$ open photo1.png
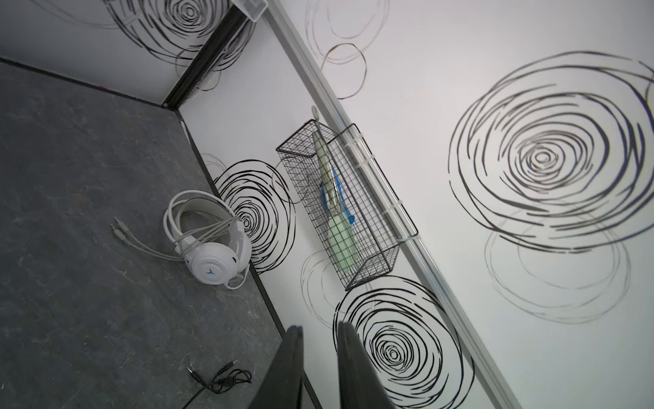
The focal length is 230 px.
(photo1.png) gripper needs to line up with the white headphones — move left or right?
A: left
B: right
A: left
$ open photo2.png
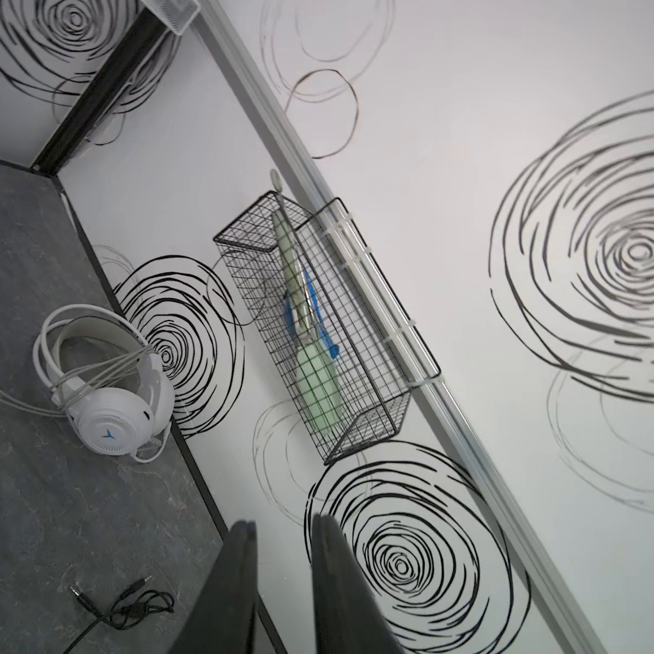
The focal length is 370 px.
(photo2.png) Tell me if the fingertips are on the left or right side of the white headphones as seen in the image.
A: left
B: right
B: right
